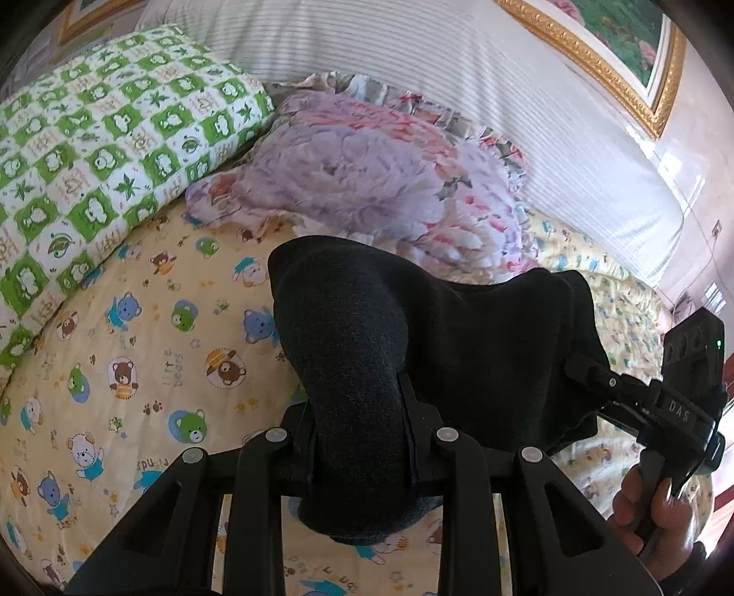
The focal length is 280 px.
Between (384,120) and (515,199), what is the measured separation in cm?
25.1

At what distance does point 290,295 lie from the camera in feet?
0.402

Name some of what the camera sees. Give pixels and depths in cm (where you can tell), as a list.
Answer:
- yellow bear-print sheet [138,367]: 15.5 cm
- floral pillow [367,174]: 28.0 cm
- green checked pillow [106,138]
- dark charcoal pants [413,349]: 13.8 cm
- striped headboard [413,55]

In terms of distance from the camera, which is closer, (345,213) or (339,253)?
(339,253)

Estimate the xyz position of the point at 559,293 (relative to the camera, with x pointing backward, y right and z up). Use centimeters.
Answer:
(-17.1, 14.6, 1.2)

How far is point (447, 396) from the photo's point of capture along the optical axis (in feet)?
0.433

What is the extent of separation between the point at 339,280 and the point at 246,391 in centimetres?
11.0

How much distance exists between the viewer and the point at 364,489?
2.75 inches

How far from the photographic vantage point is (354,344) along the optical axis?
3.91 inches

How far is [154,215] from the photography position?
0.827 ft

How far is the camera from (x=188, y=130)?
0.227 metres

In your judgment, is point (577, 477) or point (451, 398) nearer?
point (451, 398)

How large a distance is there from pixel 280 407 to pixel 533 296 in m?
0.187

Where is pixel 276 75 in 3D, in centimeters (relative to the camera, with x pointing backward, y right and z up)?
(-32.0, -13.3, 36.8)

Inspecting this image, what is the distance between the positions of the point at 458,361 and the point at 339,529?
10.0cm

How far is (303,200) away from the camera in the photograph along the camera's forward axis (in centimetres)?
27.9

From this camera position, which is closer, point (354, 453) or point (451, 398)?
point (354, 453)

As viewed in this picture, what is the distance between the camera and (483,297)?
16.9cm
